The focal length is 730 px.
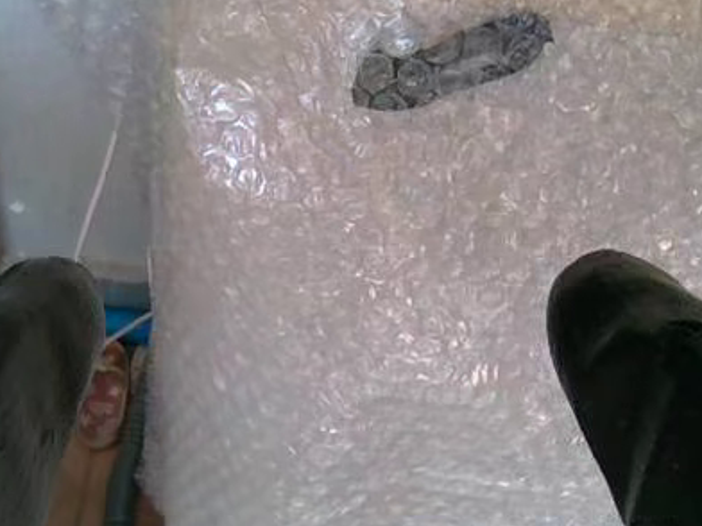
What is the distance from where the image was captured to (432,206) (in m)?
0.227

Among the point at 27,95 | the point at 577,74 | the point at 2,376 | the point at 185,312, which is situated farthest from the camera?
the point at 27,95

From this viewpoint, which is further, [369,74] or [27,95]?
[27,95]

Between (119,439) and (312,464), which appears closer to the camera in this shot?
(312,464)

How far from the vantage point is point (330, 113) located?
212mm

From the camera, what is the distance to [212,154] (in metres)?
0.224

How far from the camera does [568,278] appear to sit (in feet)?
0.335

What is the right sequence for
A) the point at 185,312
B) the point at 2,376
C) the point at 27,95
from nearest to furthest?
the point at 2,376 → the point at 185,312 → the point at 27,95

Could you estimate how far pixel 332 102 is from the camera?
0.211m

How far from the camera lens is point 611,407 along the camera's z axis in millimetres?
87

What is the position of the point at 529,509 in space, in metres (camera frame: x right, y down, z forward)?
(0.072, 0.100, 0.301)

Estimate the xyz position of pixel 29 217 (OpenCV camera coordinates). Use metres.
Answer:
(-0.417, -0.059, 0.909)

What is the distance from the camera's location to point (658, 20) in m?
0.198

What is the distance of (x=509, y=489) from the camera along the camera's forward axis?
0.969 feet

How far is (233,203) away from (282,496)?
0.145 meters

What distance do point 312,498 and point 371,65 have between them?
0.189 m

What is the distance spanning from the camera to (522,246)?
234 mm

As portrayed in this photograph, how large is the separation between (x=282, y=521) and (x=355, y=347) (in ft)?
0.365

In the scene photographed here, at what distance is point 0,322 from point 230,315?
0.192 m

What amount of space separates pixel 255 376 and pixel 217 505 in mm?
93

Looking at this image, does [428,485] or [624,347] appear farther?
[428,485]

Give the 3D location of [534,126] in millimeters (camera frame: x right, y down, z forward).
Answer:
(52, -39, 213)

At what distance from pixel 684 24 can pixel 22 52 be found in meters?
0.757
